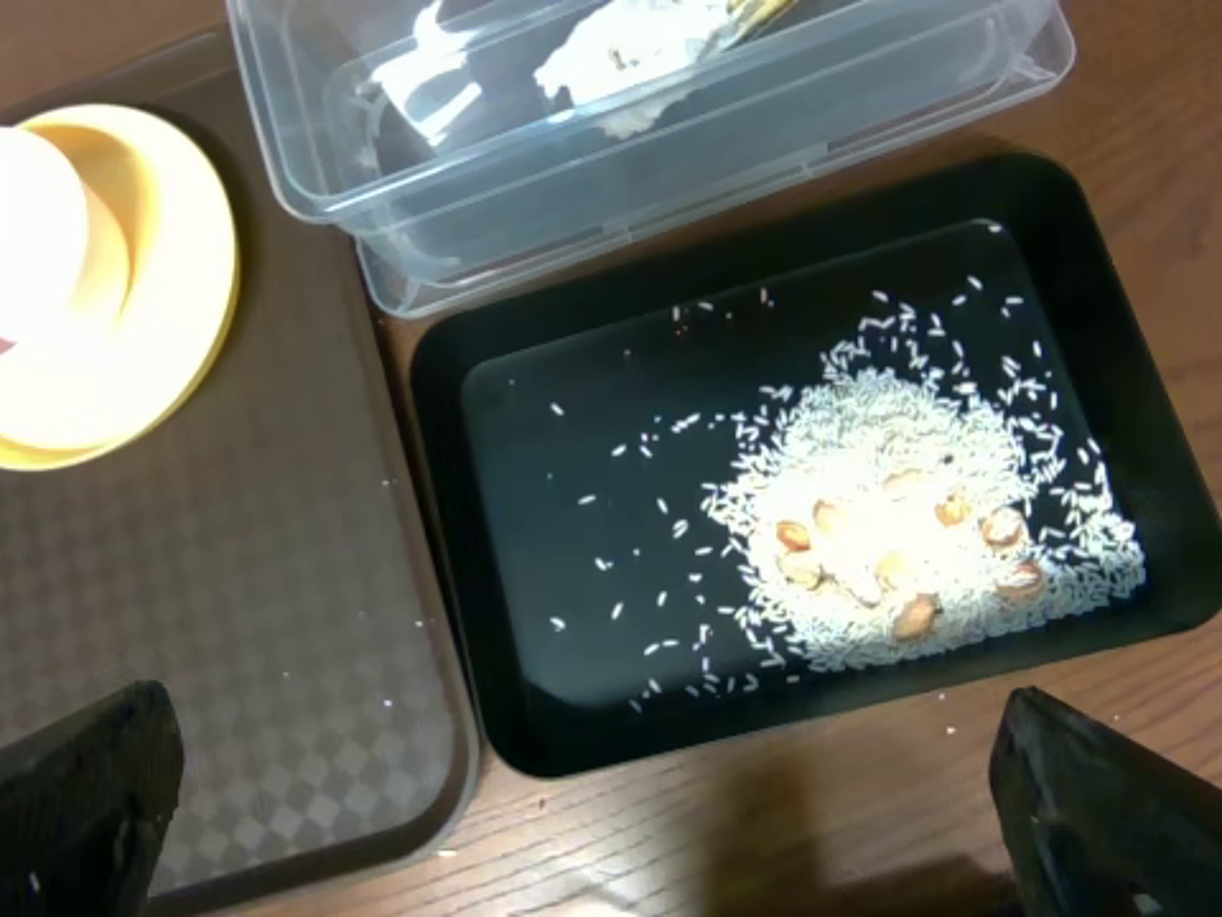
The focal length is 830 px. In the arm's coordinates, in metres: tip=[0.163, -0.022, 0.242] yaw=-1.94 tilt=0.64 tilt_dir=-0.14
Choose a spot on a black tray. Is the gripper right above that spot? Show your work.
Black tray: pixel (986, 220)
Spot straight below the gripper: (678, 661)
Offset right in the image ~ 0.131 m
Offset up in the image ~ 0.180 m
Image right, in the arm's axes = (cos(yaw), sin(yaw)) = (cos(-1.94), sin(-1.94)) = (-0.361, -0.933)
Image up, in the arm's axes = (-sin(yaw), cos(yaw)) = (0.933, -0.361)
Move = offset right * image right + offset up * image up = 0.131 * (-0.361, -0.933) + 0.180 * (0.933, -0.361) = (0.121, -0.187) m
Target = tip + move = (0.163, -0.022) + (0.121, -0.187) = (0.284, -0.209) m
Distance to move = sqrt(0.121**2 + (-0.187)**2) = 0.223 m
Lined up (within 0.02 m)? 0.223 >= 0.02, so no
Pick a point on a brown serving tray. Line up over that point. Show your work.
Brown serving tray: pixel (207, 564)
Spot straight below the gripper: (678, 661)
Offset right in the image ~ -0.213 m
Offset up in the image ~ 0.039 m
Image right, in the arm's axes = (cos(yaw), sin(yaw)) = (cos(-1.94), sin(-1.94)) = (-0.361, -0.933)
Image up, in the arm's axes = (-sin(yaw), cos(yaw)) = (0.933, -0.361)
Move = offset right * image right + offset up * image up = -0.213 * (-0.361, -0.933) + 0.039 * (0.933, -0.361) = (0.113, 0.185) m
Target = tip + move = (0.163, -0.022) + (0.113, 0.185) = (0.276, 0.163) m
Distance to move = sqrt(0.113**2 + 0.185**2) = 0.217 m
Lined up before moving (within 0.02 m)? 0.217 >= 0.02, so no
